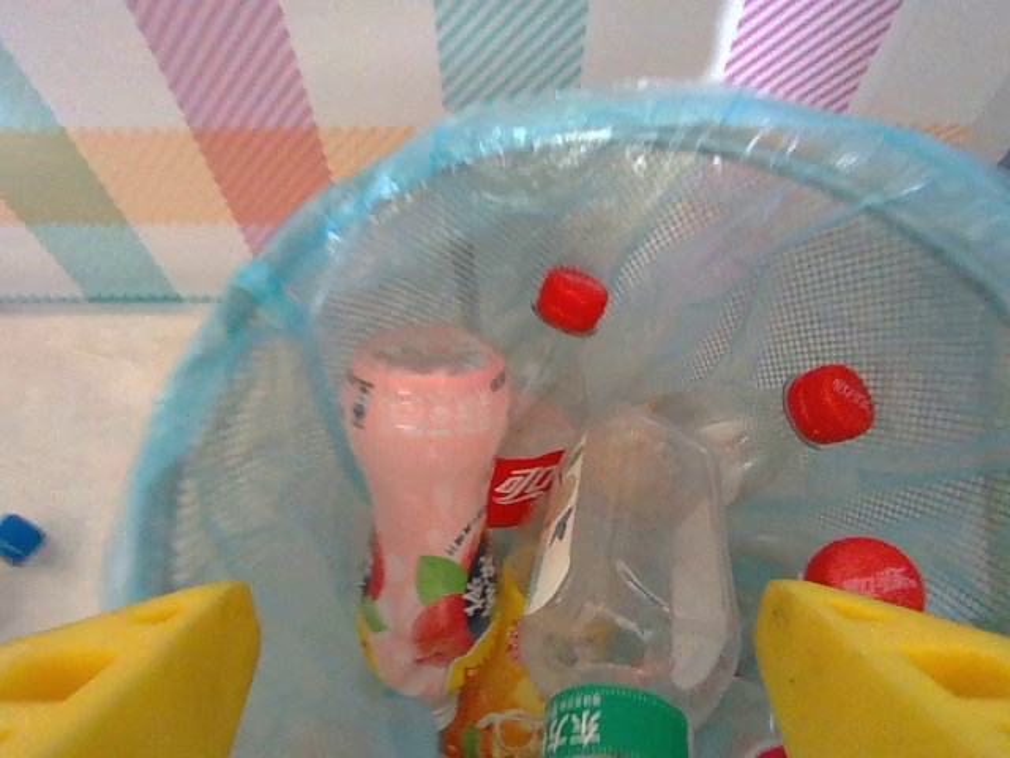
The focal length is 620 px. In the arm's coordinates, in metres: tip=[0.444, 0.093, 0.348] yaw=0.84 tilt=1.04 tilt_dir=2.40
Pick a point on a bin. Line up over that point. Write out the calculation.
Bin: pixel (474, 119)
Spot straight below the gripper: (500, 732)
Offset right in the image ~ -0.010 m
Offset up in the image ~ 0.173 m
Image right, in the arm's axes = (cos(yaw), sin(yaw)) = (cos(0.84), sin(0.84)) = (0.667, 0.745)
Image up, in the arm's axes = (-sin(yaw), cos(yaw)) = (-0.745, 0.667)
Move = offset right * image right + offset up * image up = -0.010 * (0.667, 0.745) + 0.173 * (-0.745, 0.667) = (-0.136, 0.108) m
Goal = tip + move = (0.444, 0.093) + (-0.136, 0.108) = (0.308, 0.201) m
Distance to move = sqrt((-0.136)**2 + 0.108**2) = 0.174 m
Lined up before the move (within 0.02 m)? 0.174 >= 0.02, so no
